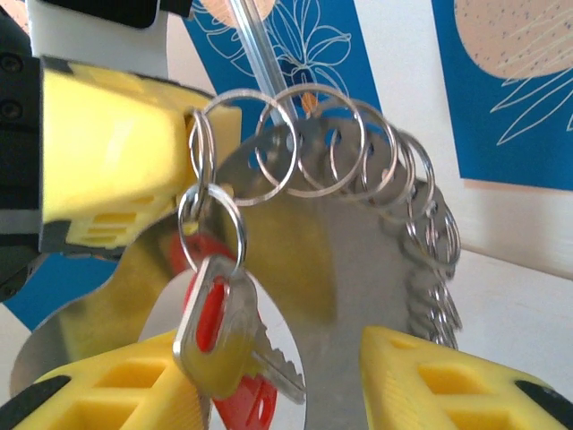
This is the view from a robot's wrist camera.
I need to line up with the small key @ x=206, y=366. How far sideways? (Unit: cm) left 1.7 cm
